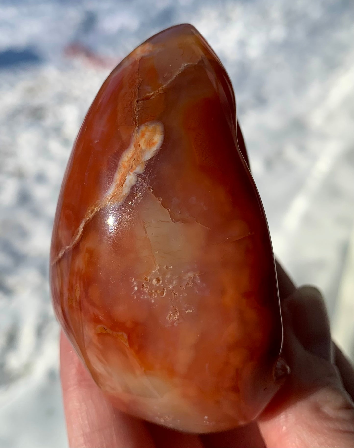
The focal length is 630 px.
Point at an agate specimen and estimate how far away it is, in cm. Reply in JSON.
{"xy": [167, 244], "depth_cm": 14.2}
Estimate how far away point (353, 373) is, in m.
0.20
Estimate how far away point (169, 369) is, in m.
0.14
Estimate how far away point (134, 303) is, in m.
0.14
